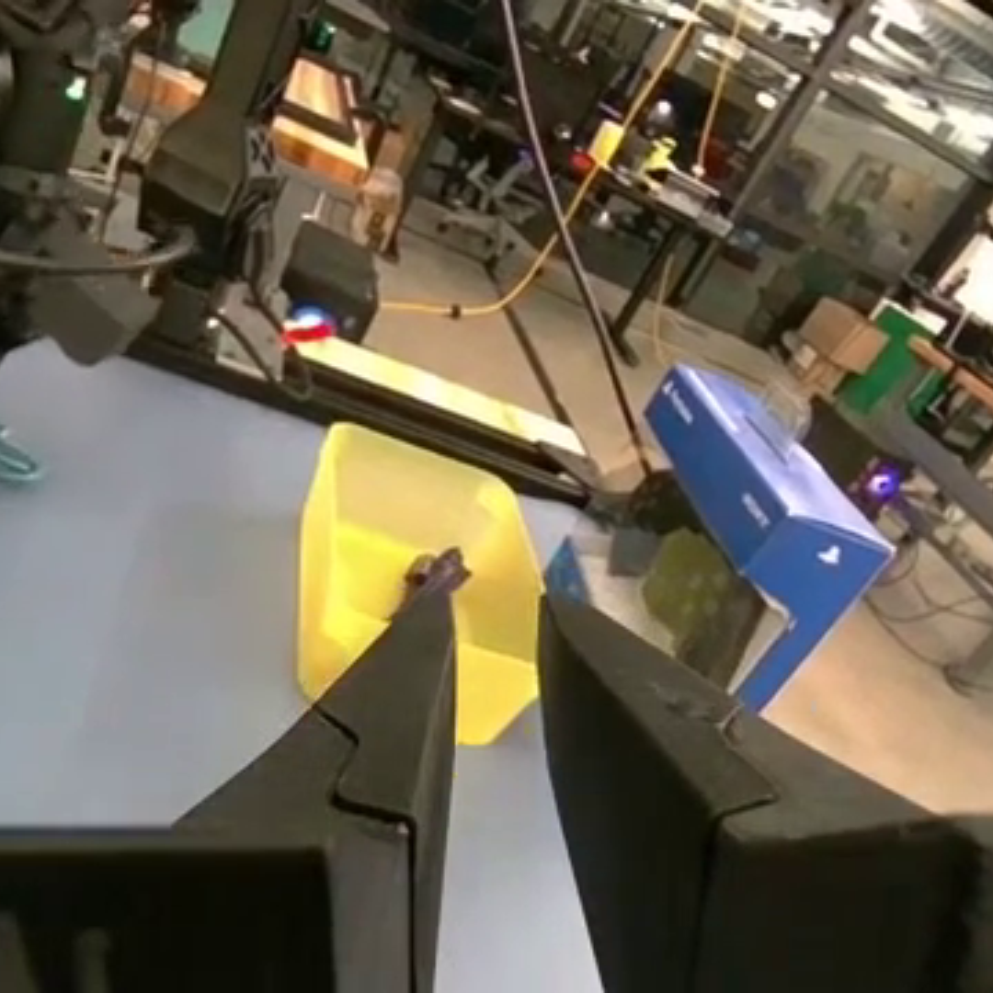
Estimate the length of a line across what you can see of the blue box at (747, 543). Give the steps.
Real span ≈ 14.3 cm
Edges: (654, 437), (824, 632)
Span in the image = sqrt((824 - 654)^2 + (632 - 437)^2) = 259 px
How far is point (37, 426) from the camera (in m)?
0.518
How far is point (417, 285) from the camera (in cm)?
360.0
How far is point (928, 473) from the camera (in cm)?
308.0
